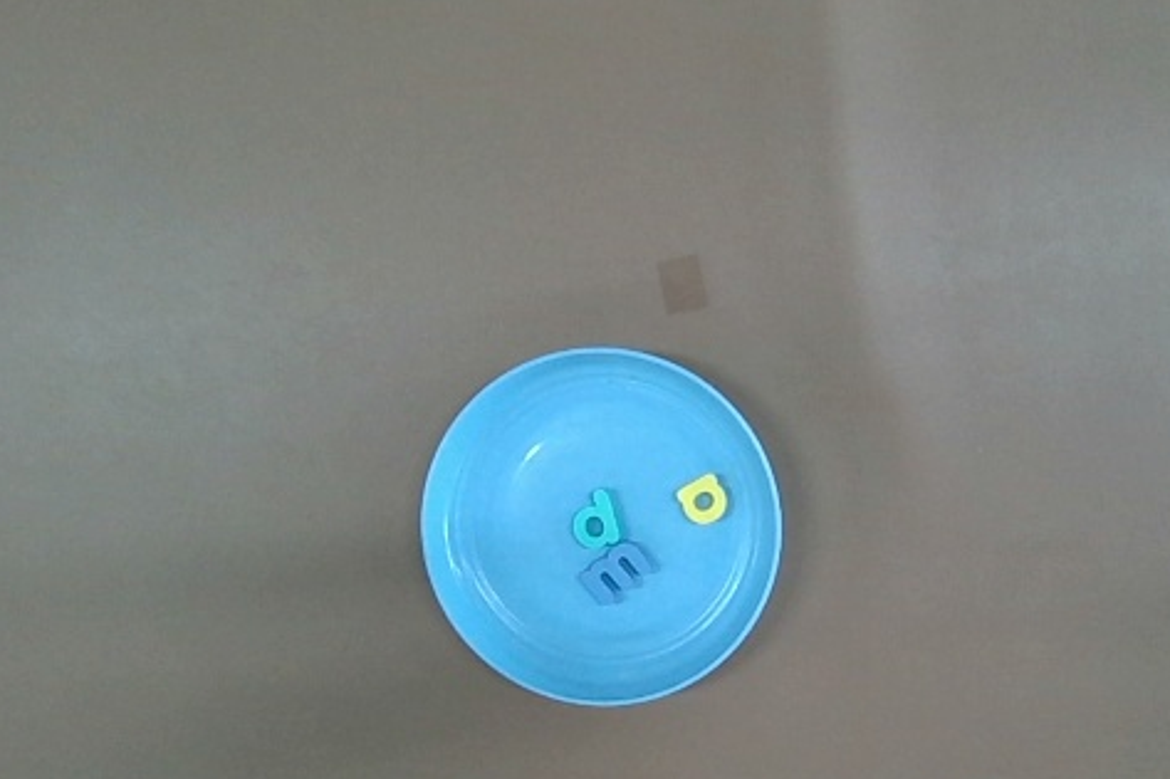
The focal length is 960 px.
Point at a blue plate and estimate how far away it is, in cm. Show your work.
Position in the image: (604, 508)
Edges: (421, 526), (780, 526)
Span in pixels = 780 - 421 = 359 px
Actual span ≈ 19.8 cm
Depth = focal length · actual span / span in pixels = 960 · 19.8 / 359 = 52.9 cm
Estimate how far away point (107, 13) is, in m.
0.53
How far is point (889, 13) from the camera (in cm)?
51.9
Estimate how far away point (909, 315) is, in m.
0.53
